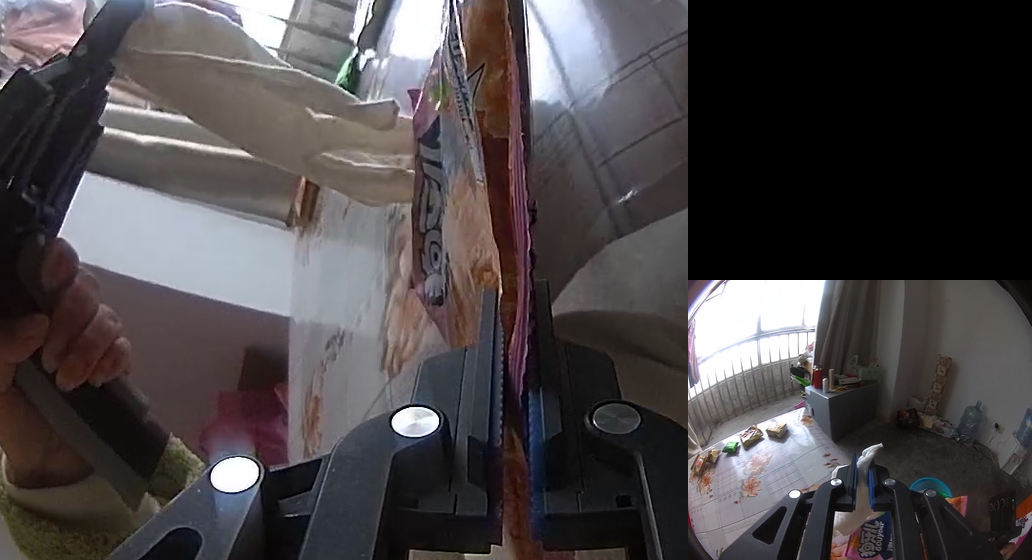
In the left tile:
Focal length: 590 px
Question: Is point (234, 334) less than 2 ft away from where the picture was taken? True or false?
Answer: false

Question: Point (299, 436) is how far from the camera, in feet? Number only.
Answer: 2.1

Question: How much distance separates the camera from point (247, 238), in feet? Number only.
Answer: 5.1

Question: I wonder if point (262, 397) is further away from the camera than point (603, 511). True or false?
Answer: true

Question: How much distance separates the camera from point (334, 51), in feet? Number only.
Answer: 8.1

